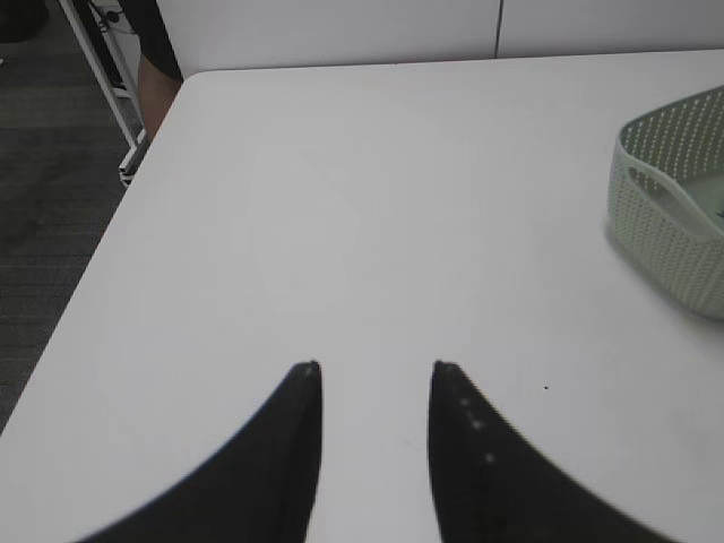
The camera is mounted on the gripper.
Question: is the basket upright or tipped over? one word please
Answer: upright

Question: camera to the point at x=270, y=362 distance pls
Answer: Roughly 0.400 metres

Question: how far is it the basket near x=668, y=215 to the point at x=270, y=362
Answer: Roughly 0.284 metres

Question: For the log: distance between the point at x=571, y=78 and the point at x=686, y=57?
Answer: Roughly 0.130 metres

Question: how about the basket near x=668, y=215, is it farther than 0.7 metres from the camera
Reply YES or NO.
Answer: NO

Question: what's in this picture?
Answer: a mostly bare white tabletop with part of a pale green basket at the right edge, two dark gripper fingers at the bottom, and someone's arm or leg partly showing at the top left.

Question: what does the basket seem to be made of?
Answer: pale green plastic

